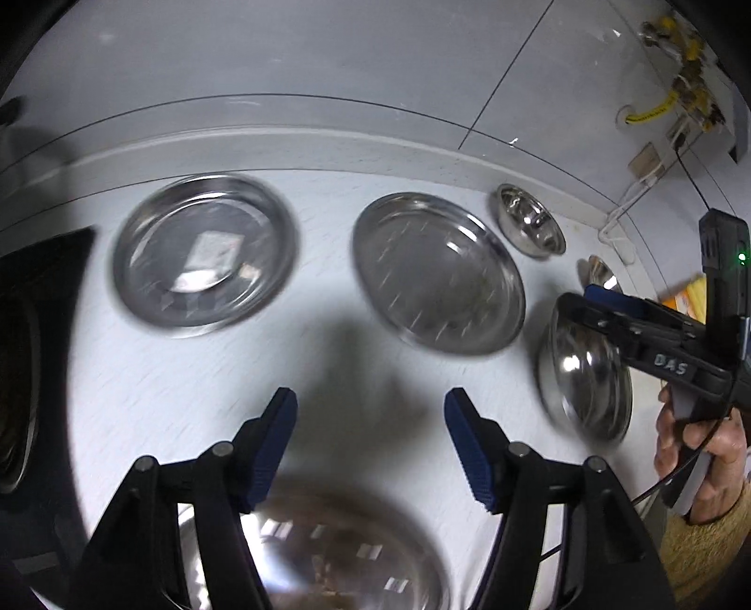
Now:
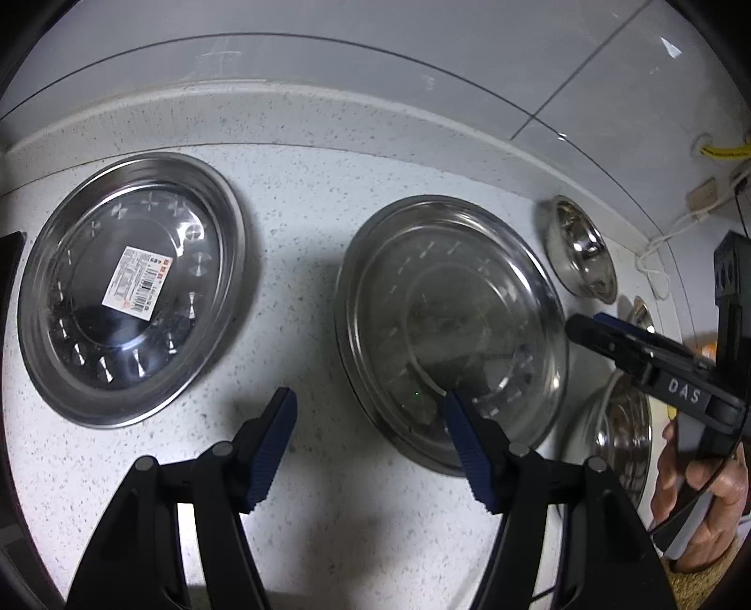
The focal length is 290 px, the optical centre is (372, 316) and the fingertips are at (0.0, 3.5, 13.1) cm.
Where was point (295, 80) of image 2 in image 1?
[307, 126]
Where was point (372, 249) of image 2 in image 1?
[366, 230]
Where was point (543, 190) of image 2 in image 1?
[492, 183]
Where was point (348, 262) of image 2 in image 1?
[352, 239]
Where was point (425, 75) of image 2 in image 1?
[391, 113]
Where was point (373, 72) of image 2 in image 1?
[358, 117]
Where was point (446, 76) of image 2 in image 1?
[405, 112]
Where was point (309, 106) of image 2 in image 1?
[318, 142]
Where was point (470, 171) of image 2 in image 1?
[432, 176]
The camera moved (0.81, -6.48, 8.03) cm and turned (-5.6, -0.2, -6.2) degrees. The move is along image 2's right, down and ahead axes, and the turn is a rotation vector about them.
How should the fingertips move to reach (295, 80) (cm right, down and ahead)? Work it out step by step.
Match in image 1: (307, 126)
Lens distortion: too large to triangulate
Depth by eye ≈ 12.9 cm
Right of the camera ≈ -4.7 cm
Down from the camera ≈ -14.5 cm
Offset = (right, down, depth) − fingertips = (-4.7, -14.5, 12.9) − (0.0, 3.5, 13.1) = (-4.7, -18.0, -0.2) cm
Would the fingertips close on that exact spot? no
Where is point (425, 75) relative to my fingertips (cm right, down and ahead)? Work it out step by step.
Match in image 1: (391, 113)
Lens distortion: too large to triangulate
Depth by eye ≈ 13.7 cm
Right of the camera ≈ 3.5 cm
Down from the camera ≈ -15.7 cm
Offset = (right, down, depth) − fingertips = (3.5, -15.7, 13.7) − (0.0, 3.5, 13.1) = (3.5, -19.2, 0.6) cm
Would the fingertips close on that exact spot? no
